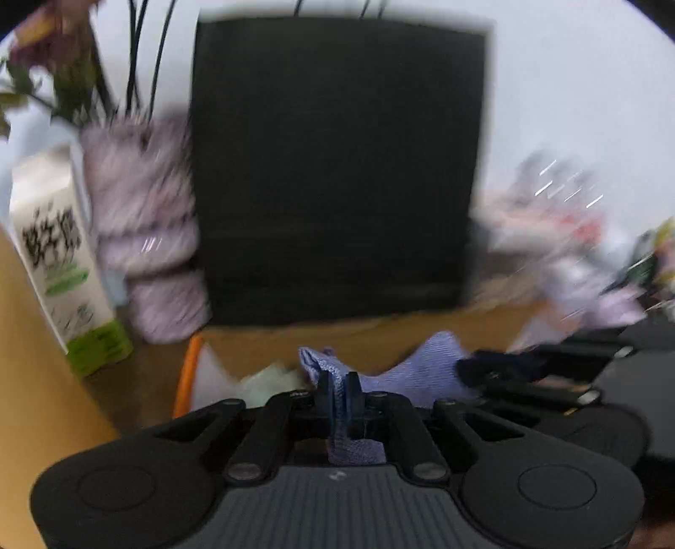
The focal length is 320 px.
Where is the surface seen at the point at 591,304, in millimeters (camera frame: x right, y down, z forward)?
(336, 0, 319)

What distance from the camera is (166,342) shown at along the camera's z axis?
30.6cm

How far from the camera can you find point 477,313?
265mm

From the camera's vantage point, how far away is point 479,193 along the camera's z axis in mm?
318

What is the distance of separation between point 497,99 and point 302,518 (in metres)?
0.44

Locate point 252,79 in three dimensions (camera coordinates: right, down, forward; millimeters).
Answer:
(-67, -174, 190)

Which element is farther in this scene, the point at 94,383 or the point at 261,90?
the point at 94,383

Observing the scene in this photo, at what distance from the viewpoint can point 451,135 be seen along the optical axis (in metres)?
0.22

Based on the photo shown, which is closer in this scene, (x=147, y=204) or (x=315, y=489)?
(x=315, y=489)

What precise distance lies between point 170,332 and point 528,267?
1.304ft

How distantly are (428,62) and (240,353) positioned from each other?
0.28 metres

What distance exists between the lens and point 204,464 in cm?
6.1

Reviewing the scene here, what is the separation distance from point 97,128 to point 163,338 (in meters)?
0.23

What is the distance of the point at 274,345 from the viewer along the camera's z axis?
239 mm

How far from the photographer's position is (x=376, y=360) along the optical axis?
266 mm

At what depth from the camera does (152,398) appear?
9.60 inches

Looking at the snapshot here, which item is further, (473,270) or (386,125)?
(473,270)

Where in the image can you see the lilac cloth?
(426, 372)
